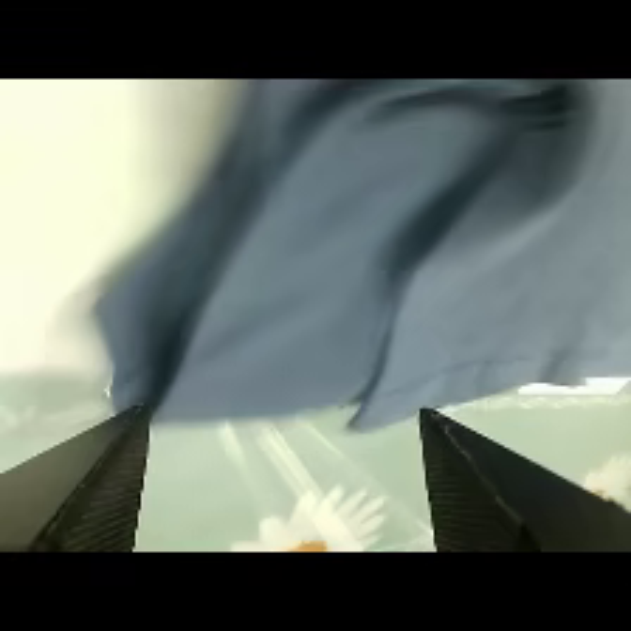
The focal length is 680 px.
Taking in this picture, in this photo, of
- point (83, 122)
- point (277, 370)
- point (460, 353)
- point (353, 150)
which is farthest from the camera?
point (460, 353)

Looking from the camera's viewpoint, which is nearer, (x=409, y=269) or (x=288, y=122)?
(x=288, y=122)

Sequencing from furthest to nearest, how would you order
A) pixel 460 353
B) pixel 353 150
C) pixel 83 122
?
pixel 460 353 → pixel 353 150 → pixel 83 122

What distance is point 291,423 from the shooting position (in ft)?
1.003

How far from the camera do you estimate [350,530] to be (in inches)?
15.28

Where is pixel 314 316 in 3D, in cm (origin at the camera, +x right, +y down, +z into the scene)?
(0.8, -0.4, 27.5)

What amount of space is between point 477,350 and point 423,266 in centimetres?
8.3

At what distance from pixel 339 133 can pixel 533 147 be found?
10.1cm

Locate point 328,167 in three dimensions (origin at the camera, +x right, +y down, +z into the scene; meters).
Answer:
(0.012, -0.055, 0.233)

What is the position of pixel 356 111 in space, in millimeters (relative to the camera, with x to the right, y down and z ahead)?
(21, -72, 226)

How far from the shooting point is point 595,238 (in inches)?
13.70

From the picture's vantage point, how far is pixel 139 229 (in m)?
0.207

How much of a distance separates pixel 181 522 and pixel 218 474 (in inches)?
1.16

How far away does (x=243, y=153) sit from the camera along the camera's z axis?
0.211 meters

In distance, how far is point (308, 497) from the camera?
13.60 inches

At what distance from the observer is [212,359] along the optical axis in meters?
0.251

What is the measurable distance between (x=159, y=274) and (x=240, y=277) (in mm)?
32

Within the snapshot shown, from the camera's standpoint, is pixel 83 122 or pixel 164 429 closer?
pixel 83 122

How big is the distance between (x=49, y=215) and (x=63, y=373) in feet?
0.188

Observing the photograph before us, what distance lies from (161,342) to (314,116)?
0.301 ft

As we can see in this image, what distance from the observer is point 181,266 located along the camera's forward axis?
0.223 meters

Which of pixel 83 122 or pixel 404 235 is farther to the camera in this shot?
pixel 404 235

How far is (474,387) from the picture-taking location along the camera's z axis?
0.371 meters
